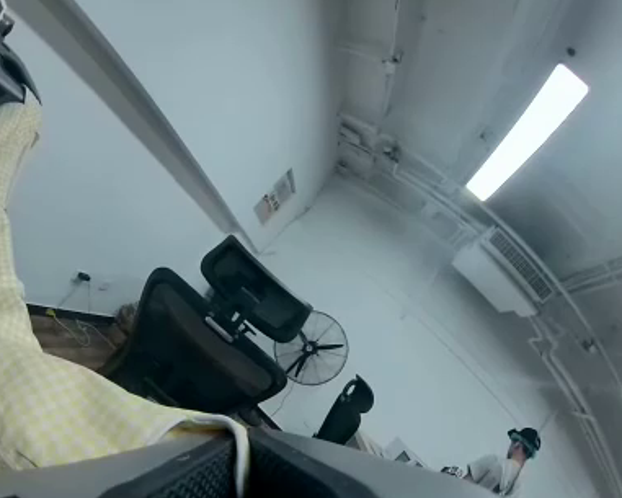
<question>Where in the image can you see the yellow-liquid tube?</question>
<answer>not found</answer>
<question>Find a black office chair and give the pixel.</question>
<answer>(204,332)</answer>
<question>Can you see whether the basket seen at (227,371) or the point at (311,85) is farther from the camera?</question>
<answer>not in the image</answer>
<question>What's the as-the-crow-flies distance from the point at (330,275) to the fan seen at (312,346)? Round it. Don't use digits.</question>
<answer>ninety-four centimetres</answer>
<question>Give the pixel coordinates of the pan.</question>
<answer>pan not visible</answer>
